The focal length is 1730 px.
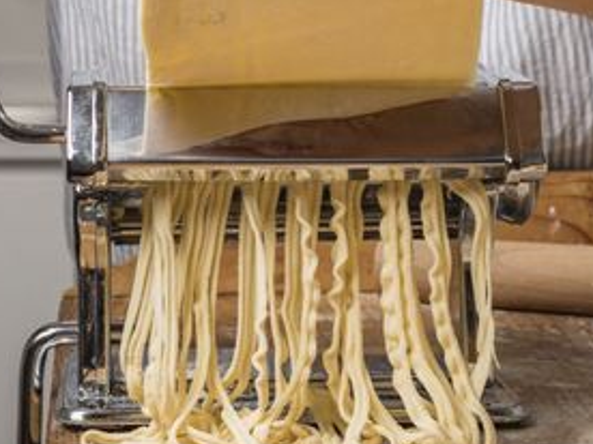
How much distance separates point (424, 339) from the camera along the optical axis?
2.92 feet

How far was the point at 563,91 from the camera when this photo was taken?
1351 millimetres

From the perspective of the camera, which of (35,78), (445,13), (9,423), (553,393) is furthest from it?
(35,78)

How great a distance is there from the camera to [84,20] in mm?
1315

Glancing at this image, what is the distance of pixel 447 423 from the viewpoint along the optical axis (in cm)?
82

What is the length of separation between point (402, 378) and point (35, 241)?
1261mm

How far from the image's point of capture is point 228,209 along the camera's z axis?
2.89 ft

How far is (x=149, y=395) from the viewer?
0.84 metres

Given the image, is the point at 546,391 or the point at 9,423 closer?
the point at 546,391

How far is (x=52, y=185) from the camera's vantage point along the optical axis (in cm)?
208

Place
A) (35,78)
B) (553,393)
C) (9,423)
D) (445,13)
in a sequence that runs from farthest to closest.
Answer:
(35,78), (9,423), (553,393), (445,13)

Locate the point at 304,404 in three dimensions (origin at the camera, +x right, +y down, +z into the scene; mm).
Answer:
(4, 90, 859)

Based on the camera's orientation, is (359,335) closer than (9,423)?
Yes

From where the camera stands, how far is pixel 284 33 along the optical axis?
78 centimetres

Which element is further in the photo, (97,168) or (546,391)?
(546,391)

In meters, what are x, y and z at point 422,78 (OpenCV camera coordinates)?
(0.06, -0.07, 0.82)

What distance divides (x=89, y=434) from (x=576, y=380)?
0.95 ft

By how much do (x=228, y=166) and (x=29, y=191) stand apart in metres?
1.30

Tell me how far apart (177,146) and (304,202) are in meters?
0.09

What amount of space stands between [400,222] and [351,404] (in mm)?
96

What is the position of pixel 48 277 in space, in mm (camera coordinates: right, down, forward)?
(-301, 68, 2087)

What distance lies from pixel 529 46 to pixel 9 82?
1.47m

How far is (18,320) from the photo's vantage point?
209cm
